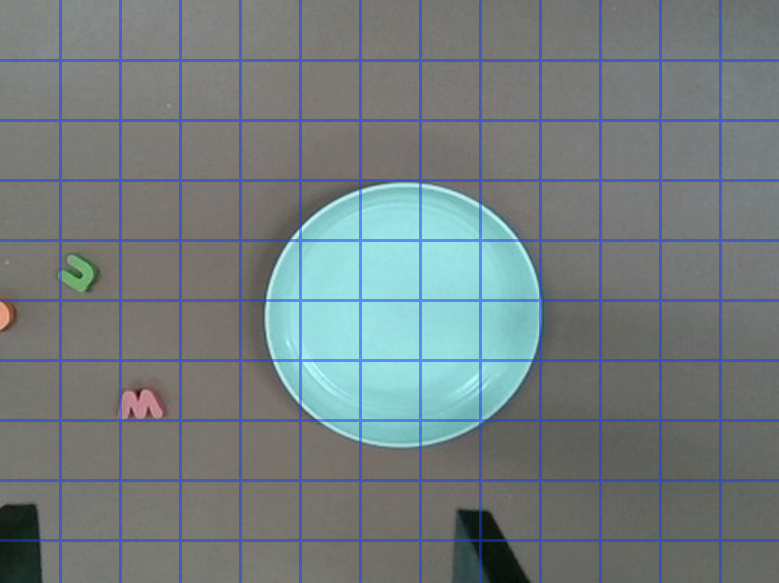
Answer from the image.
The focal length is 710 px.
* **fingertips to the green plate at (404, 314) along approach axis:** 363 millimetres
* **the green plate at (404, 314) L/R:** Right
